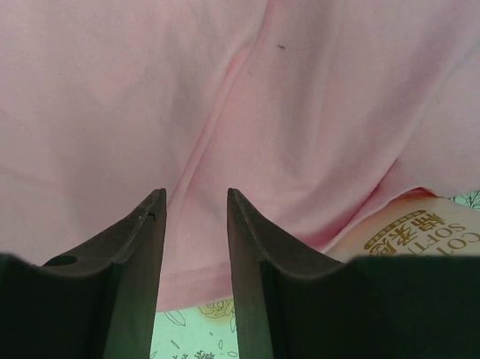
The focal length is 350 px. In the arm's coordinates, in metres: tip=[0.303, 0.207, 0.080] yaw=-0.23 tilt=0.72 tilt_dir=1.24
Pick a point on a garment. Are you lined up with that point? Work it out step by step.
Garment: at (297, 73)
Where the gripper would land if it went straight down: (187, 167)
Offset right in the picture ~ 0.066 m
Offset up in the picture ~ 0.057 m
Picture right, in the arm's axes = (cos(yaw), sin(yaw)) = (cos(-0.23), sin(-0.23)) = (0.974, -0.228)
Picture up, in the arm's axes = (-sin(yaw), cos(yaw)) = (0.228, 0.974)
Move = offset right * picture right + offset up * picture up = 0.066 * (0.974, -0.228) + 0.057 * (0.228, 0.974) = (0.077, 0.040) m
Goal = tip + move = (0.303, 0.207) + (0.077, 0.040) = (0.380, 0.247) m
Length of the move = sqrt(0.077**2 + 0.040**2) = 0.087 m
Lined up (within 0.02 m)? 0.087 >= 0.02, so no
